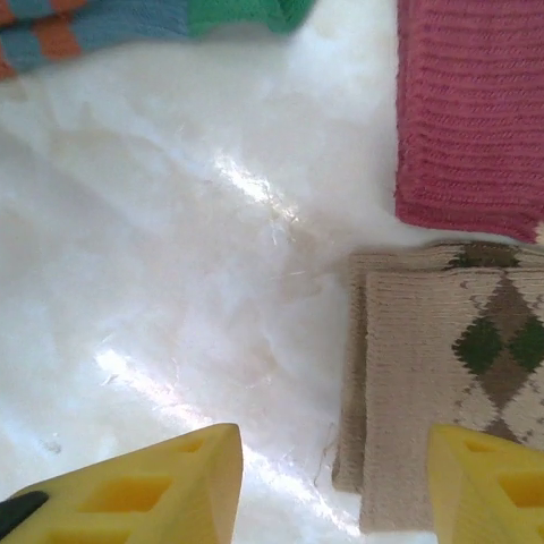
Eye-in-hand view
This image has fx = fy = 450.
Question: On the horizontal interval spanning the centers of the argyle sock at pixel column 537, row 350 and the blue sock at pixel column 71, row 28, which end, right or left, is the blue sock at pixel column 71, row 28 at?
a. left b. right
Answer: a

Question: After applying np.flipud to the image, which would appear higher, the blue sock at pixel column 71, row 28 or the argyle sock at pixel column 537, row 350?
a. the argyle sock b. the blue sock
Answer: a

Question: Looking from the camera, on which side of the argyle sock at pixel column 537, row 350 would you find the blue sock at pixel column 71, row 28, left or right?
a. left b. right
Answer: a

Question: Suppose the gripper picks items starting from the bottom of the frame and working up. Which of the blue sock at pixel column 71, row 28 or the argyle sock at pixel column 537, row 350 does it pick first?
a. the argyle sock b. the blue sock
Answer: a

